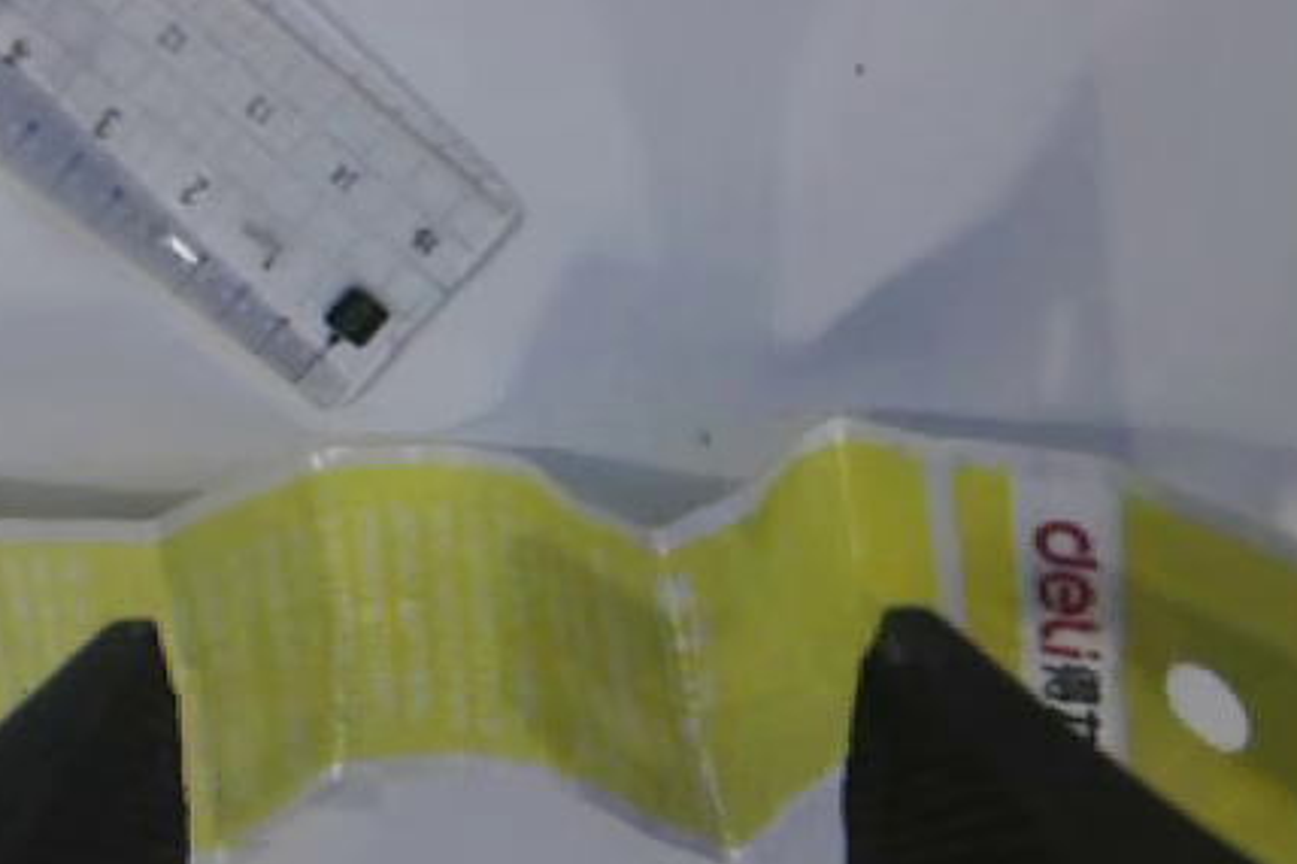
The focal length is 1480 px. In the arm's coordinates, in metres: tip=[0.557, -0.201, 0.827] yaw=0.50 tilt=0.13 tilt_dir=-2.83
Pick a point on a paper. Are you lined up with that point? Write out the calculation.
Paper: pixel (456, 601)
Where the gripper would land: (534, 499)
Error right in the picture ~ -0.009 m
Error up in the picture ~ -0.014 m
Picture right, in the arm's axes = (cos(yaw), sin(yaw)) = (cos(0.50), sin(0.50)) = (0.878, 0.479)
Picture up, in the arm's axes = (-sin(yaw), cos(yaw)) = (-0.479, 0.878)
Move = error right * picture right + error up * picture up = -0.009 * (0.878, 0.479) + (-0.014) * (-0.479, 0.878) = (-0.001, -0.017) m
Target = tip + move = (0.557, -0.201) + (-0.001, -0.017) = (0.556, -0.218) m
Length of the move = sqrt((-0.001)**2 + (-0.017)**2) = 0.017 m
Lined up (within 0.02 m)? 0.017 < 0.02, so yes
